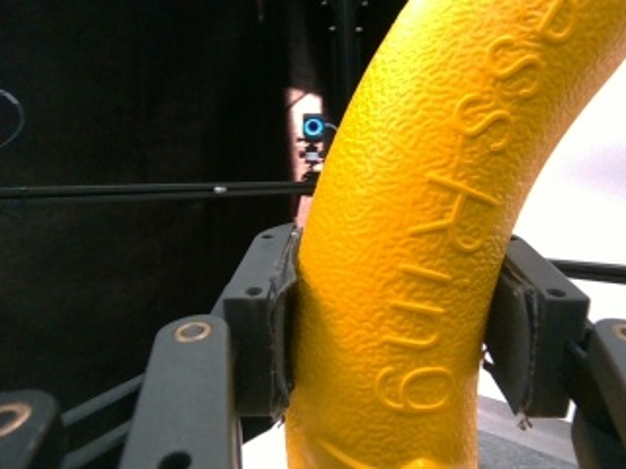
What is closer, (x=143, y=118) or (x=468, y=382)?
(x=468, y=382)

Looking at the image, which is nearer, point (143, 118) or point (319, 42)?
point (143, 118)

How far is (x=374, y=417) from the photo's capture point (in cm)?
7.5

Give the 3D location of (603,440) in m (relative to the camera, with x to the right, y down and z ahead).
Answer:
(0.046, 0.033, 0.063)

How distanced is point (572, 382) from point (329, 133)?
1.425 meters

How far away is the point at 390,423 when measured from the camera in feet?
0.246

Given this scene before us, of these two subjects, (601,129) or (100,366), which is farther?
(601,129)

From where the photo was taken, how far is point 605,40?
64mm

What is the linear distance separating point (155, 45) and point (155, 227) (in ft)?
1.548

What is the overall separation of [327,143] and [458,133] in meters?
1.425

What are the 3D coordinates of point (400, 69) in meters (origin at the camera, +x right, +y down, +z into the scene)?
(0.015, -0.028, 0.071)

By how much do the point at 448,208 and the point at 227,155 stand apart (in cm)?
127.2

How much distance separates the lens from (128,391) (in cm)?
6.8

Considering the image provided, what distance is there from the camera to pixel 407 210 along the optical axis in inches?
2.78

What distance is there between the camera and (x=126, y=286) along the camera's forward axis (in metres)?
1.145

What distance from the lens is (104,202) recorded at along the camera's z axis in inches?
41.20

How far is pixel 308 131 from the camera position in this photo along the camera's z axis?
1414 mm
